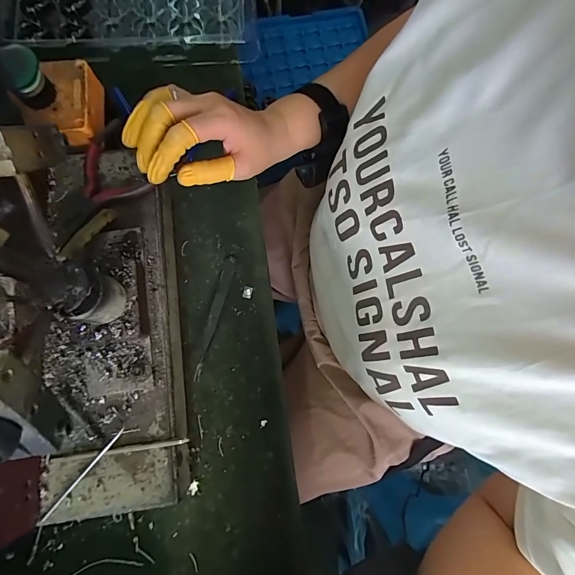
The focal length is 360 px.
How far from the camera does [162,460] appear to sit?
273 mm

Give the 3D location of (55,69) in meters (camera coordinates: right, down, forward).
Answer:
(-0.207, -0.194, 0.322)

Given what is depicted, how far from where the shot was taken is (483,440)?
0.747 feet

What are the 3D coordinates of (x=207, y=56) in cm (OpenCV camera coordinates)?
(-8.8, -25.2, 39.5)

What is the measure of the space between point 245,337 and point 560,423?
24.0 centimetres

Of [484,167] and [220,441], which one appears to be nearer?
[484,167]

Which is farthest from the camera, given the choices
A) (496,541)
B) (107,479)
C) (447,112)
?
(496,541)

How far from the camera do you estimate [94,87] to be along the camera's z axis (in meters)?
0.328

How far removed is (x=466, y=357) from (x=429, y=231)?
8.2 centimetres

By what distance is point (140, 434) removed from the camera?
27.6 cm

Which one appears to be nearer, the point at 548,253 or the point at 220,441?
the point at 548,253

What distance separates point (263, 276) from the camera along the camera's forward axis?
0.356 metres

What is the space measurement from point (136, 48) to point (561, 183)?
41.4cm

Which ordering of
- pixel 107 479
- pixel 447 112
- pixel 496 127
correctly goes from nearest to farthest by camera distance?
pixel 496 127, pixel 447 112, pixel 107 479

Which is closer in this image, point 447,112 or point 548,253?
point 548,253

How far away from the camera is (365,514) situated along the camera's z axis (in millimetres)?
750

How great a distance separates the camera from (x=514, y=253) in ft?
0.636

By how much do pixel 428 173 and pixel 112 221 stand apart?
244 mm

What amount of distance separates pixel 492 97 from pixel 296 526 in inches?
13.70

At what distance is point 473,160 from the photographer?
0.213 metres

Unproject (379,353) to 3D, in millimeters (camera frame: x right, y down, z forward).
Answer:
(70, 50, 272)

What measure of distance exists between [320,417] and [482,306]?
1.053 feet

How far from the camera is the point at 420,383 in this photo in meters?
0.247
